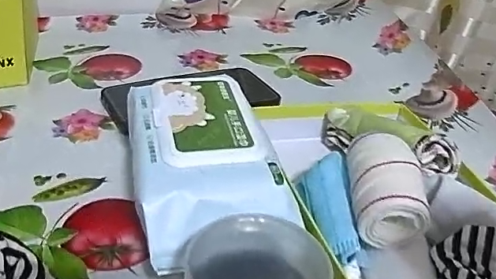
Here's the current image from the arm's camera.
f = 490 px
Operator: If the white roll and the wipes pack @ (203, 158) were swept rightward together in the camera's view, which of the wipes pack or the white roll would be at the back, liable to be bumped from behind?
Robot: The wipes pack
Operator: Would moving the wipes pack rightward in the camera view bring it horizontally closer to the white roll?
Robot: Yes
